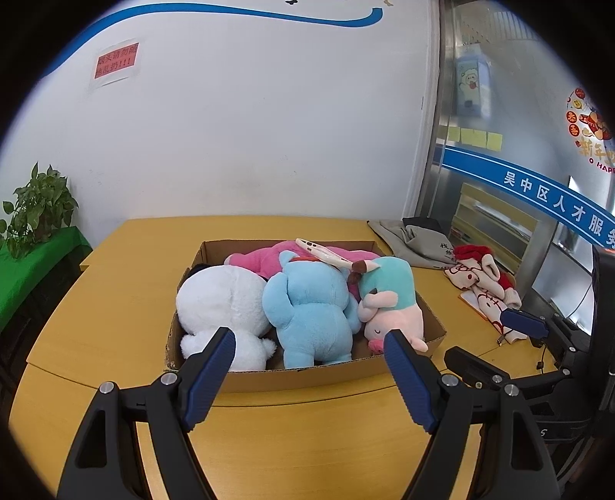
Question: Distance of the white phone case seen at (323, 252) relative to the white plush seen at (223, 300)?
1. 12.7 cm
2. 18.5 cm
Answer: 2

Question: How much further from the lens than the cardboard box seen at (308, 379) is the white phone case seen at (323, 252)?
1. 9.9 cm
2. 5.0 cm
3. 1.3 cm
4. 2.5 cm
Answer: 1

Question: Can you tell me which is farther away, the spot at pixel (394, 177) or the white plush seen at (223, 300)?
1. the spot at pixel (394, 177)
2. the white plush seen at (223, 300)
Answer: 1

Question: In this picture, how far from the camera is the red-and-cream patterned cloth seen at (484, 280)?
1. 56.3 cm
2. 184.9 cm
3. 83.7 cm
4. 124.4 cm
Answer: 1

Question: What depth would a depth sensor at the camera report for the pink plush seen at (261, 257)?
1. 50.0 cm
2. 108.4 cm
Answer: 1

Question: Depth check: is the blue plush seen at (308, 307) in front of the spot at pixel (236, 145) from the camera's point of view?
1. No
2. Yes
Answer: 2

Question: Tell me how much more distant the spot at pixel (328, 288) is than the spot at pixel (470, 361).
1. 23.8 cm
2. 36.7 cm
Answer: 1

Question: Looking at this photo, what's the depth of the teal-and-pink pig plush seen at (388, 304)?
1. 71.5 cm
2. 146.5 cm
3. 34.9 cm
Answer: 3

